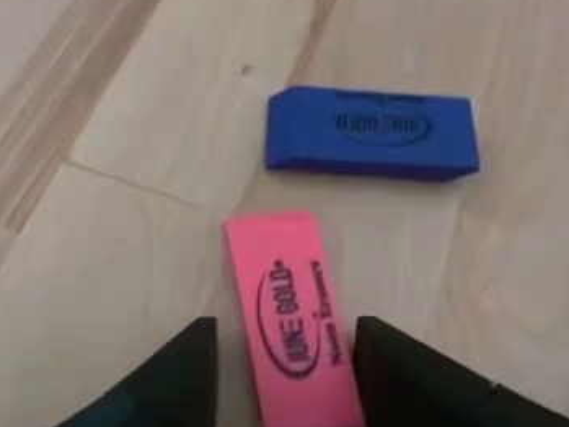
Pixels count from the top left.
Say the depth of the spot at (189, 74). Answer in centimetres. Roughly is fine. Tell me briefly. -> Around 14 cm.
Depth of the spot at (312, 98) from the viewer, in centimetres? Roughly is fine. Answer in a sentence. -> The spot at (312, 98) sits about 13 cm away.
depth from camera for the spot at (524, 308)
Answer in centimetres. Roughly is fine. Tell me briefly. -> Roughly 12 cm from the viewpoint.
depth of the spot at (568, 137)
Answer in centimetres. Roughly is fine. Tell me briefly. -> 14 cm or so.
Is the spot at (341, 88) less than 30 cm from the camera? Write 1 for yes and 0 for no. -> 1
